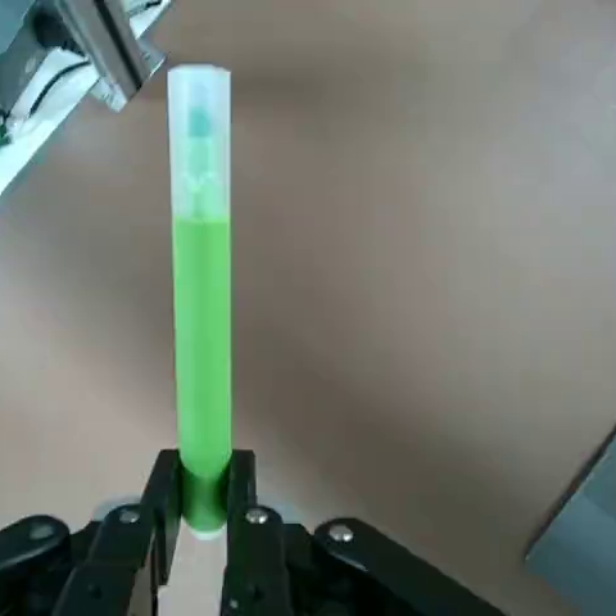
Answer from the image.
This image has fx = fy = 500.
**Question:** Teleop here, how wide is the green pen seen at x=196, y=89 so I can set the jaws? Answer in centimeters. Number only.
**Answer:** 1.4

